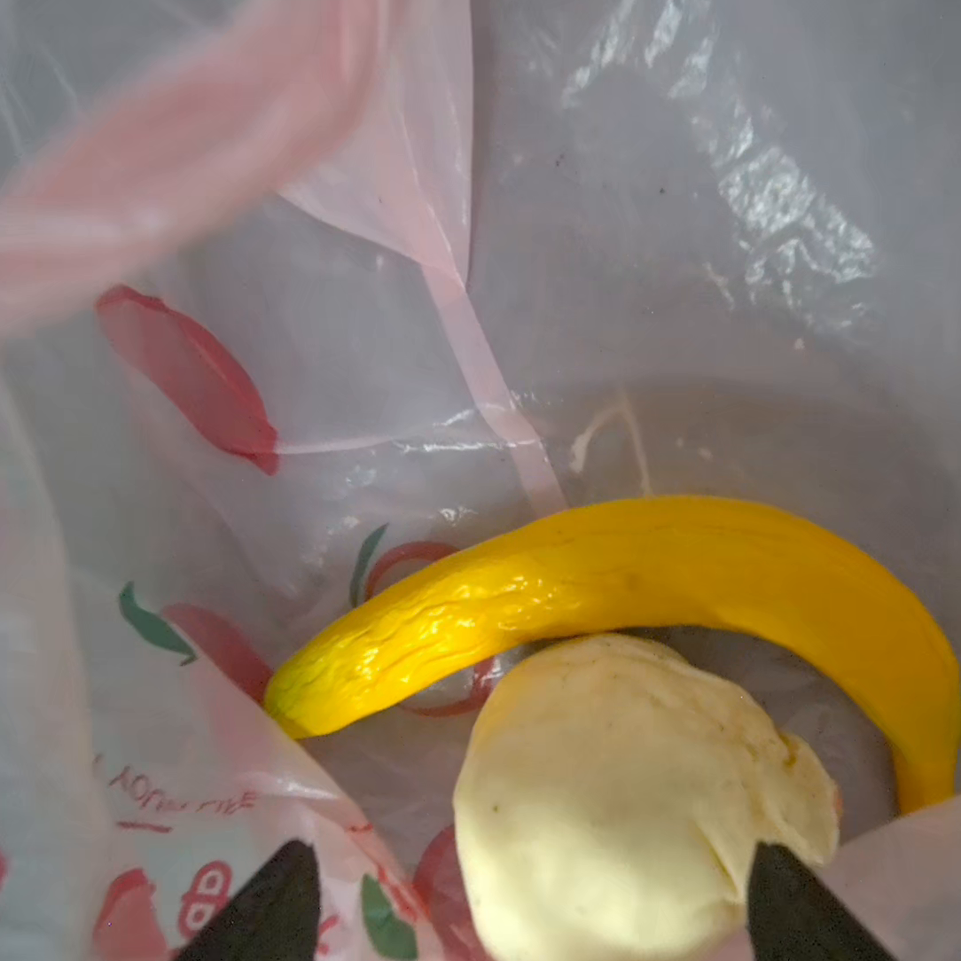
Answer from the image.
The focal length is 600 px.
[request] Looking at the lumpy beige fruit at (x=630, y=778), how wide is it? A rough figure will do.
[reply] 3in
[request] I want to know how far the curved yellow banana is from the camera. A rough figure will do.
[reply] 5in
